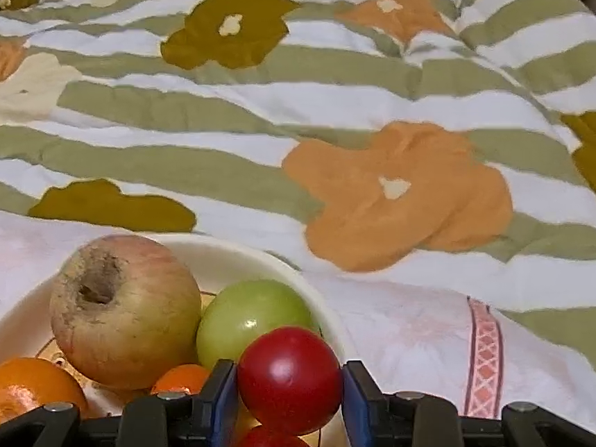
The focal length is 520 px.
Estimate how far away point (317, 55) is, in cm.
73.9
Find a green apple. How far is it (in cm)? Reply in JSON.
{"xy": [245, 309], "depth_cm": 21.8}
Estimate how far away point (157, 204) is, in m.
0.62
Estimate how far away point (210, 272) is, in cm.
27.7
